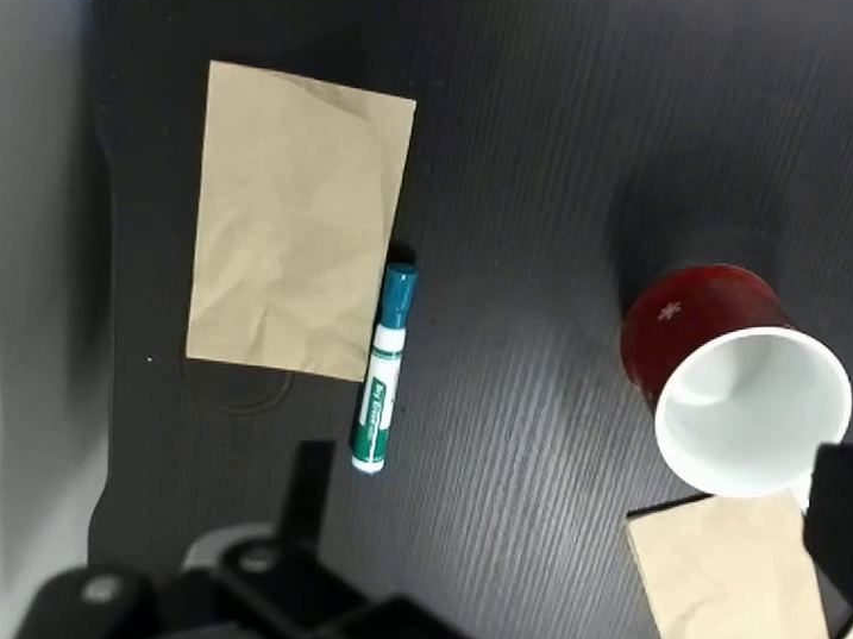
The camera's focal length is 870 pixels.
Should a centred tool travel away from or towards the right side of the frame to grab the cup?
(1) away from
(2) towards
2

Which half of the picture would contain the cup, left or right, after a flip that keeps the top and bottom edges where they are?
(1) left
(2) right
1

